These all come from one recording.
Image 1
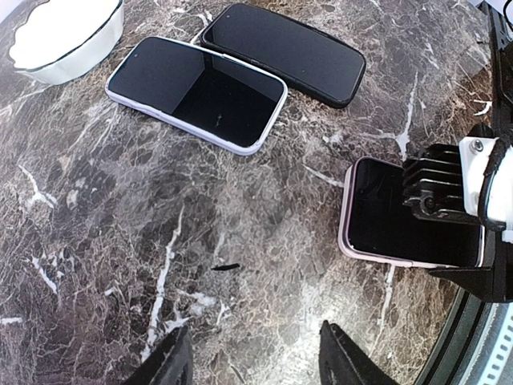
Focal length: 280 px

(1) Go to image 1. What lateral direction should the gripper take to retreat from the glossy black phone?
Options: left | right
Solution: left
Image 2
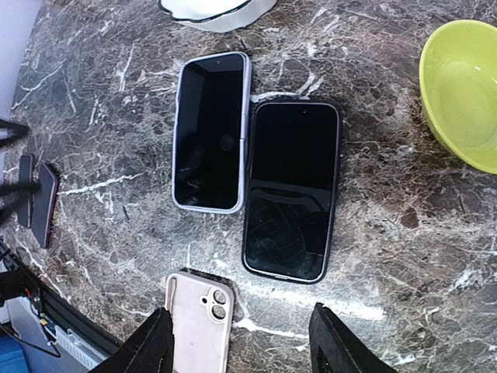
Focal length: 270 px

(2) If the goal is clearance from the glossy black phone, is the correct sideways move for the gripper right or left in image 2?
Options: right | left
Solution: right
